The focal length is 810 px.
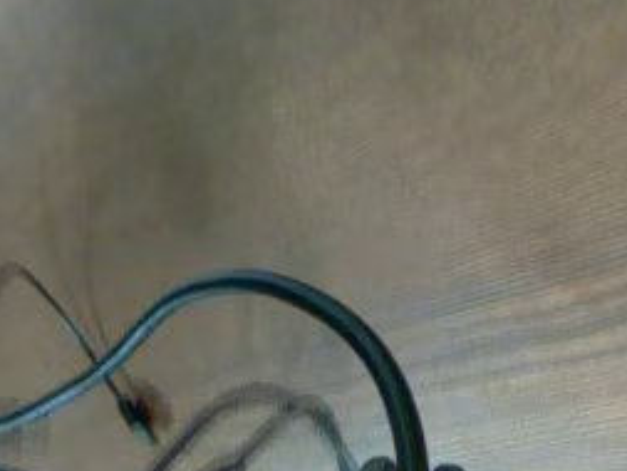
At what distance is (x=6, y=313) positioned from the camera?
1.823 feet

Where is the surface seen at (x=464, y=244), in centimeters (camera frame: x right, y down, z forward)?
(5.9, 0.3, 30.6)

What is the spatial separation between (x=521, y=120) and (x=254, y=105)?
131mm

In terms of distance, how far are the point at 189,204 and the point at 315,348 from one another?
0.10m

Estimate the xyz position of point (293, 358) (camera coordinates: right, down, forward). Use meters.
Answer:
(-0.008, 0.057, 0.386)

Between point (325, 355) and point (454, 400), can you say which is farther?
point (325, 355)

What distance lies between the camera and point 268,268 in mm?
381

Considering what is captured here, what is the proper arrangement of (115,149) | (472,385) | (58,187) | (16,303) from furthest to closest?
(16,303)
(58,187)
(115,149)
(472,385)

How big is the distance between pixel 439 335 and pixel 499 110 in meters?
0.10

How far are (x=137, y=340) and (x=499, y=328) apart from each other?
0.753ft

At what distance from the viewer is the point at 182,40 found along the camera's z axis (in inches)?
14.94

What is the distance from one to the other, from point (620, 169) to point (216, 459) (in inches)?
11.17

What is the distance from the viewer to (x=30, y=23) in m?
0.46

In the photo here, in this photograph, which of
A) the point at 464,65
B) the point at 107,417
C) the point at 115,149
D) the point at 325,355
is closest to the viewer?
the point at 464,65

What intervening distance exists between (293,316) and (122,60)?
15.4cm

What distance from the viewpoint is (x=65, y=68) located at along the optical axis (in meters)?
0.44

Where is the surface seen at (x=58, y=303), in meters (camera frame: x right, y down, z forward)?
(-0.151, 0.040, 0.511)

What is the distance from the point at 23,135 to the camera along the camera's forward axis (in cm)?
48.7

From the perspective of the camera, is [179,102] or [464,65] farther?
[179,102]

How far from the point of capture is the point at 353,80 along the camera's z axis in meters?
0.32

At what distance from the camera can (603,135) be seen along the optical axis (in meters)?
0.26

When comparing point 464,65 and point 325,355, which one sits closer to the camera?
point 464,65

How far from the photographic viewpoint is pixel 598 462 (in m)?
0.29
